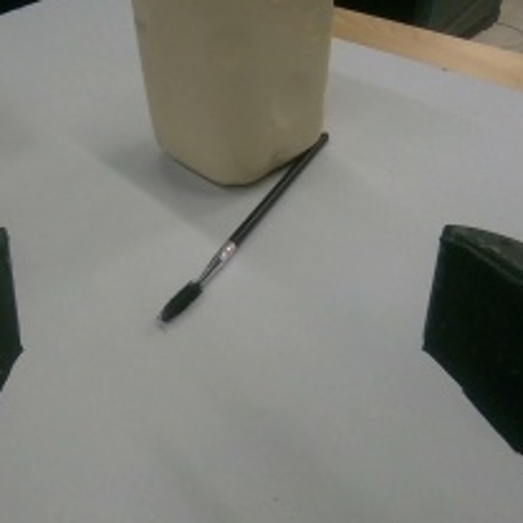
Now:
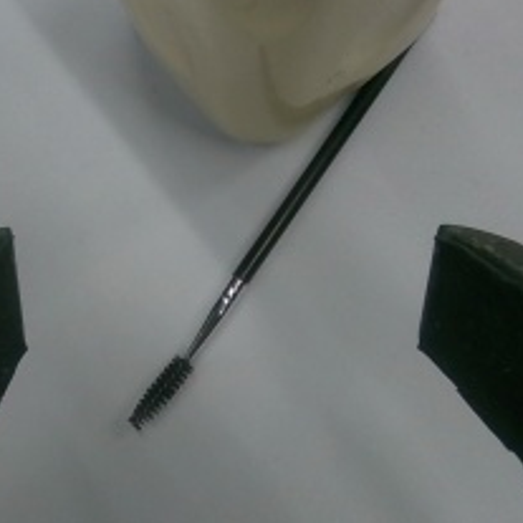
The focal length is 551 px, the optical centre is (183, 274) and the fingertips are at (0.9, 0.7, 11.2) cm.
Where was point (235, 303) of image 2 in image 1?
[229, 262]
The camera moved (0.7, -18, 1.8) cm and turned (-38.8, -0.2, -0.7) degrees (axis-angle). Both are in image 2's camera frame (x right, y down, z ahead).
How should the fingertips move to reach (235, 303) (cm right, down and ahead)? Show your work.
Same point in image 1: (229, 262)
Lens distortion: small
With the camera's turn undone = (229, 262) rotated by (38.8, 0.2, 0.7) degrees = (248, -188)
Disparity in y = -188 - 303 = -491 px
Pixels from centre = -188 - 274 = -462 px
Depth = (focal length × move down - pixels from centre × move ahead) / disparity = (551 × (-18) - (-462) × 1.8) / (-491) = (-9918 - (-831.6)) / (-491) = -9086.4 / (-491) = 18.5 cm
Right of the camera = (x - centre x) × depth / focal length = (235 - 183) × 18.5 / 551 = 1.7 cm
Down from the camera = (y - centre y) × depth / focal length = (303 - 274) × 18.5 / 551 = 1.0 cm
Offset = (right, down, depth) - fingertips = (1.7, 1.0, 18.5) - (0.9, 0.7, 11.2) = (0.8, 0.3, 7.3) cm
Would the fingertips close on that exact spot? no
